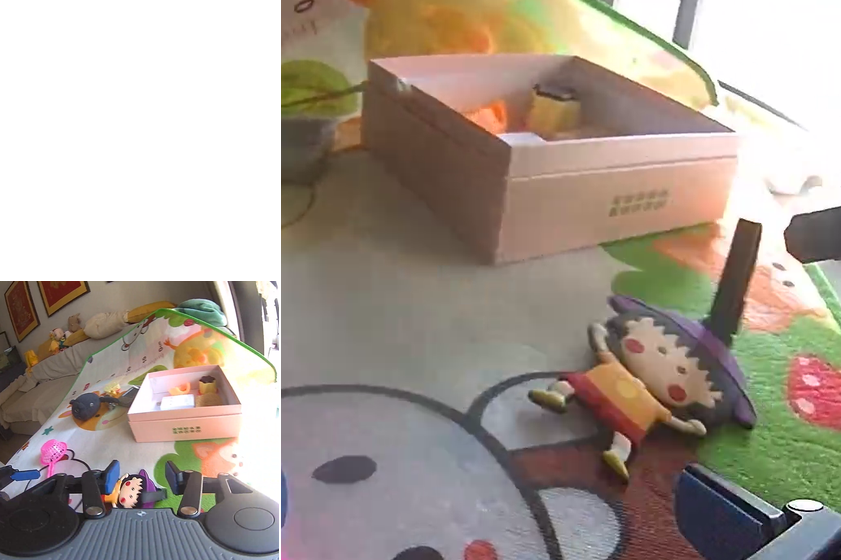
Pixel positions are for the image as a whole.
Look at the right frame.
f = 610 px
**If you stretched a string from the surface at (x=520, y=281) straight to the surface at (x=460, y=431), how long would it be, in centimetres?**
Roughly 11.4 cm

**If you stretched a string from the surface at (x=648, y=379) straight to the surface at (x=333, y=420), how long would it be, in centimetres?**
Roughly 12.6 cm

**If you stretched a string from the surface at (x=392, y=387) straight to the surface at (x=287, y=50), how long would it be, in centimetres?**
Roughly 47.6 cm

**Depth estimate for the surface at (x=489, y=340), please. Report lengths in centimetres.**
Roughly 27.3 cm

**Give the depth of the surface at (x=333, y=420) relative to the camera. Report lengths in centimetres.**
Roughly 21.3 cm

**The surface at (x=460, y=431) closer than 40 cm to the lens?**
Yes

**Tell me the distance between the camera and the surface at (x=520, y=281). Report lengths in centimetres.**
Roughly 32.0 cm

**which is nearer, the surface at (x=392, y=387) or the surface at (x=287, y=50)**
The surface at (x=392, y=387)

